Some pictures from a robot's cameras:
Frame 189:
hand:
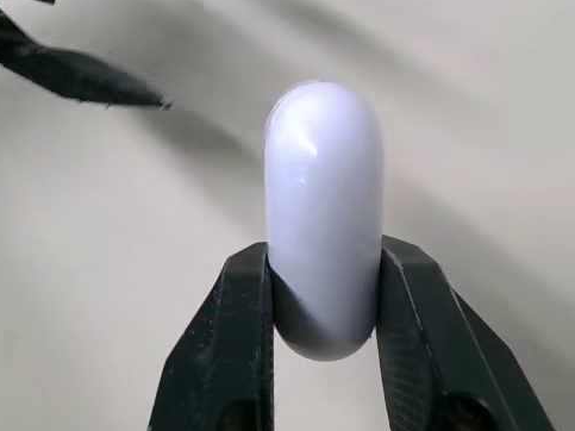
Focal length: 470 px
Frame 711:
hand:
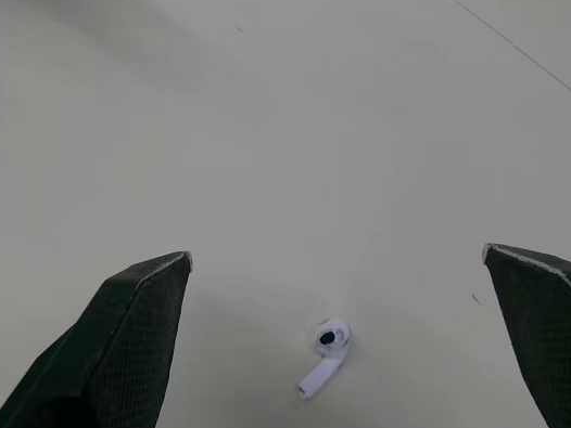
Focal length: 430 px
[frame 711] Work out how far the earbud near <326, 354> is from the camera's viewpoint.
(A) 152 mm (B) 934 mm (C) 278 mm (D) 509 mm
A
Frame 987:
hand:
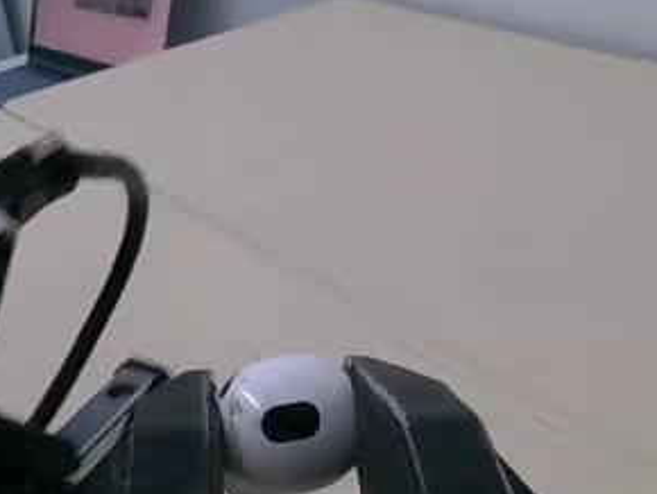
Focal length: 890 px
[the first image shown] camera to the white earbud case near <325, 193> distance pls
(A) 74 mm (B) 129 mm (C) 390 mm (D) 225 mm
A
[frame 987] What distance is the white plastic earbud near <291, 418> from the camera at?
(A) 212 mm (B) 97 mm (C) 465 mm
B
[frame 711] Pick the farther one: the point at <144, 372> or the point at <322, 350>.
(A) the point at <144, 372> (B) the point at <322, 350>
B
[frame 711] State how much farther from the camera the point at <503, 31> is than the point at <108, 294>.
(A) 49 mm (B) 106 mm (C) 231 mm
C
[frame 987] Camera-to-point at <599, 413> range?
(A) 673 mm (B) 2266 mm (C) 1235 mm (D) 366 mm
D
